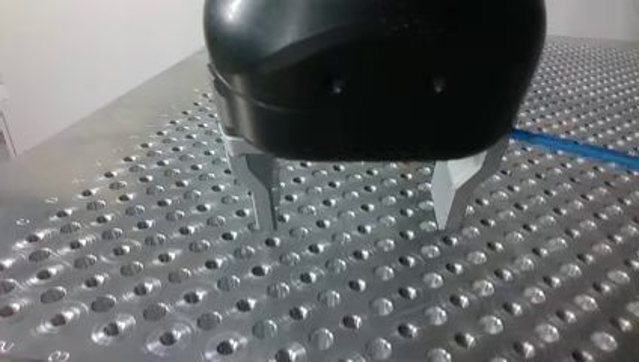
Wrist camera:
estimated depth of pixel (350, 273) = 7 inches
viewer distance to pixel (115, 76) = 52 inches
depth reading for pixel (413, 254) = 8 inches
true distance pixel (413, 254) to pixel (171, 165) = 6 inches
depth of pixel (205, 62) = 18 inches
